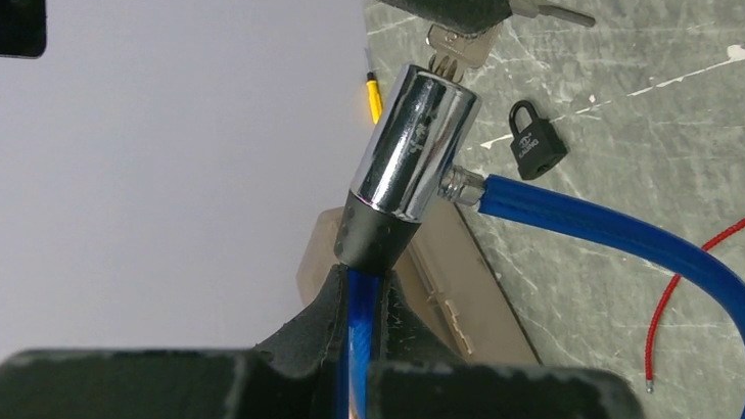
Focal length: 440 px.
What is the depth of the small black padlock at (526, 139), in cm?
48.6
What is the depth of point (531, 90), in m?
0.511
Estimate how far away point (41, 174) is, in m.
0.590
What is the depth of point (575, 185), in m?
0.475
